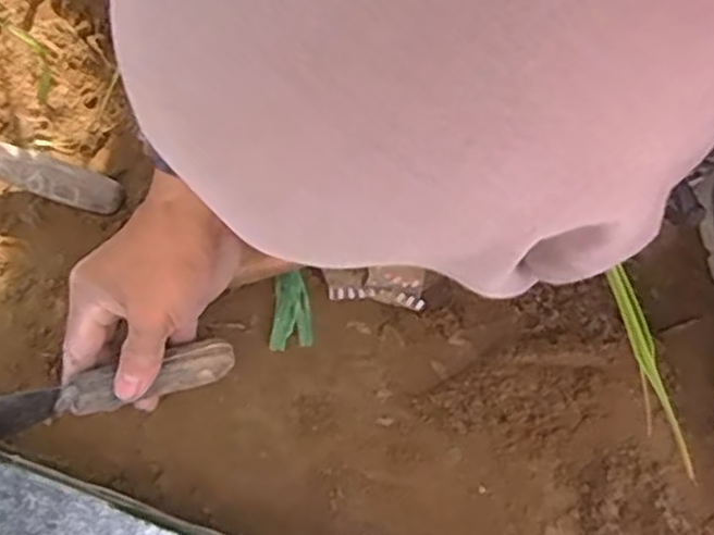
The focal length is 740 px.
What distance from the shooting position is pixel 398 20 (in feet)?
0.332

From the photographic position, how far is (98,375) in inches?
16.67

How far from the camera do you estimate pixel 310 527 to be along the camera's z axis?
48.5cm

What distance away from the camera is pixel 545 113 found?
0.339 ft

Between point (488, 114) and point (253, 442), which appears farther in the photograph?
point (253, 442)

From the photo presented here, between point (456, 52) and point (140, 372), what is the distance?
359 millimetres

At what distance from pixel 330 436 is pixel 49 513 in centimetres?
18.6

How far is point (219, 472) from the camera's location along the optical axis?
0.495 m

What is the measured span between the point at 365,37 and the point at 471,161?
0.076ft

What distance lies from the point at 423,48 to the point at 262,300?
1.442 feet

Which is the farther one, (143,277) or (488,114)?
(143,277)

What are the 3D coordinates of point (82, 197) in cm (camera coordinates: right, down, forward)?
(-20.0, -5.1, 52.9)

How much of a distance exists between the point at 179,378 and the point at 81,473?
111 mm

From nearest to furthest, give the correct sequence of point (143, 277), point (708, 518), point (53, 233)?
point (143, 277) → point (708, 518) → point (53, 233)

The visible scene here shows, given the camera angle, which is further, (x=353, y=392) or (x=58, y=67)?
(x=58, y=67)

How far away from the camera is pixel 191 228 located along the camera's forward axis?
1.283 ft

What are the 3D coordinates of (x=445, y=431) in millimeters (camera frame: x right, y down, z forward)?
(59, 110, 501)

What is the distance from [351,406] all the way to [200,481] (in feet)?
0.370

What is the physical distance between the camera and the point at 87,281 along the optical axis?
413 millimetres

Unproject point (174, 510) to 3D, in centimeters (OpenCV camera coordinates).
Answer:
(-12.1, 16.1, 48.5)

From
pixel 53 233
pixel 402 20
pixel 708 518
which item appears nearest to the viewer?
pixel 402 20

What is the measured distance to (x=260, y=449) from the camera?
0.502 metres

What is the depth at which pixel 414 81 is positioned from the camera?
0.103 metres
